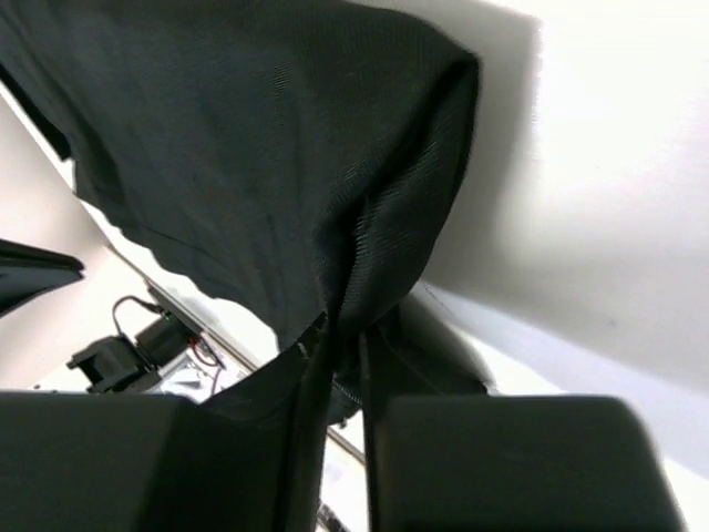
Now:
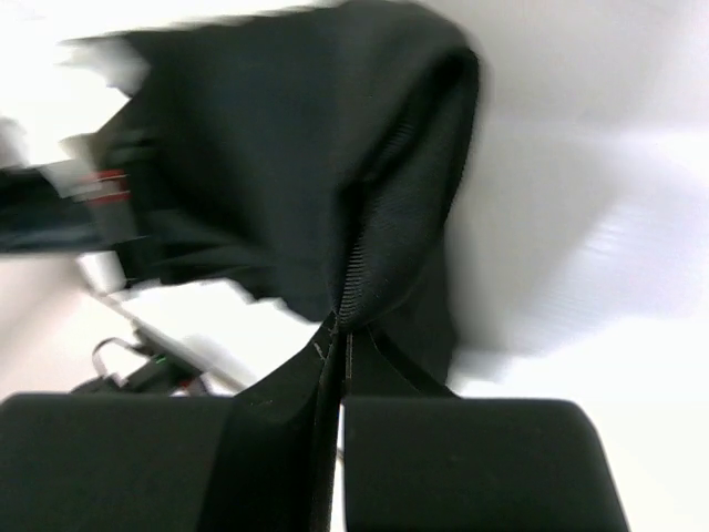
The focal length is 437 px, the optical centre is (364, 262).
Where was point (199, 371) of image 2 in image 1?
[199, 330]
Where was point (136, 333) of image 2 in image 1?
[149, 291]
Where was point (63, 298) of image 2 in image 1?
[93, 252]
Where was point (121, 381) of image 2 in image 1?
[131, 339]
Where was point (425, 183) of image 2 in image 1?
moved
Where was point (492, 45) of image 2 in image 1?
out of view
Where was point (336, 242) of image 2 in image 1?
moved
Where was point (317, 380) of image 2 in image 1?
on the gripper
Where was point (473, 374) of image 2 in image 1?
hidden
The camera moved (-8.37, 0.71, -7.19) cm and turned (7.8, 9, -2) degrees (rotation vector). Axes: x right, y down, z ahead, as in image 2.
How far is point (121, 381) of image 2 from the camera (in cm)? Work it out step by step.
Match in image 1: (131, 339)
Lens distortion: small
With the camera's turn undone = (131, 339) rotated by (-7.8, -9, 2) degrees = (19, 404)
Disparity in x = 19 - 121 = -102 px
Pixels from centre = 19 - 364 = -345 px
Depth = (focal length × move right - pixels from centre × move ahead) / disparity = (437 × (-8.37) - (-345) × (-7.19)) / (-102) = (-3657.69 - 2480.55) / (-102) = -6138.24 / (-102) = 60.2 cm
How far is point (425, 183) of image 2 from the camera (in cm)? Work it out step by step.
Match in image 1: it moved, so can't triangulate
Depth by eye ≈ 12.2 cm
